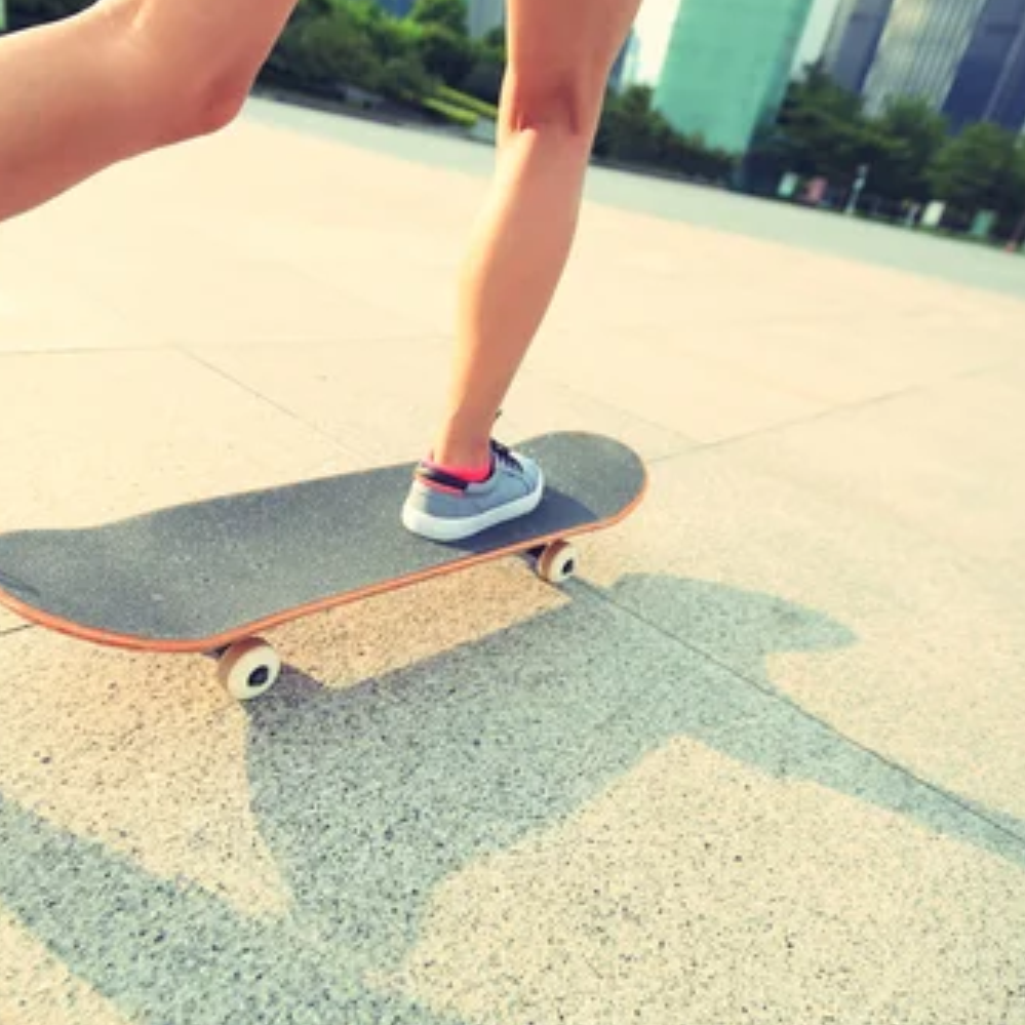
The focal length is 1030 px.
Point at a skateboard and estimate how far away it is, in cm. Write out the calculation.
Pixel: (284, 558)
Edges: (1, 601), (641, 490)
Span in the image = √((641 - 1)² + (601 - 490)²) = 650 px
Actual span ≈ 68.1 cm
Depth = focal length × actual span / span in the image = 1030 × 68.1 / 650 = 107.9 cm
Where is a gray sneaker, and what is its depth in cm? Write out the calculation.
Pixel: (472, 497)
Edges: (404, 518), (540, 478)
Span in the image = √((540 - 404)² + (518 - 478)²) = 142 px
Actual span ≈ 16.9 cm
Depth = focal length × actual span / span in the image = 1030 × 16.9 / 142 = 122.6 cm
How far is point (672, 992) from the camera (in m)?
0.81
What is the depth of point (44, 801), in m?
0.86
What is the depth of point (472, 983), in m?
0.78
